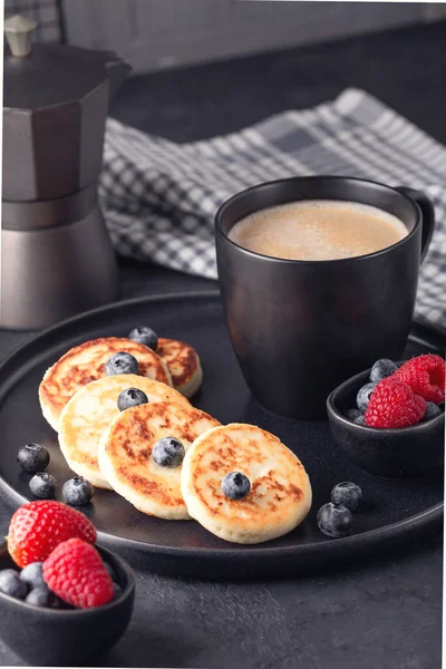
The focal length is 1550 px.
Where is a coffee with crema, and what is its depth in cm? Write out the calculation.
Position in the image: (319, 231)
Edge pixels: (228, 235), (406, 229)
Size in the image = √((406 − 228)² + (235 − 229)²) = 178 px
Physical size ≈ 8.3 cm
Depth = focal length × physical size ÷ size in the image = 1550 × 8.3 ÷ 178 = 72.3 cm
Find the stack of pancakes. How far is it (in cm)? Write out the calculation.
Position in the image: (175, 417)
Edge pixels: (48, 370), (300, 522)
Size in the image = √((300 − 48)² + (522 − 370)²) = 294 px
Physical size ≈ 12.3 cm
Depth = focal length × physical size ÷ size in the image = 1550 × 12.3 ÷ 294 = 64.8 cm
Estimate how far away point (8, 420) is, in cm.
71.5
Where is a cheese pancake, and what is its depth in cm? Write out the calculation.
Position in the image: (263, 475)
Edge pixels: (186, 454), (306, 515)
Size in the image = √((306 − 186)² + (515 − 454)²) = 135 px
Physical size ≈ 5.5 cm
Depth = focal length × physical size ÷ size in the image = 1550 × 5.5 ÷ 135 = 63.1 cm
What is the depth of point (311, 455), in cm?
68.5
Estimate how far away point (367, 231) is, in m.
0.723
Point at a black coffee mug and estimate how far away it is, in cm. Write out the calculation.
Position in the image: (318, 297)
Edge pixels: (255, 397), (389, 187)
Size in the image = √((389 − 255)² + (397 − 187)²) = 249 px
Physical size ≈ 11.1 cm
Depth = focal length × physical size ÷ size in the image = 1550 × 11.1 ÷ 249 = 69.1 cm
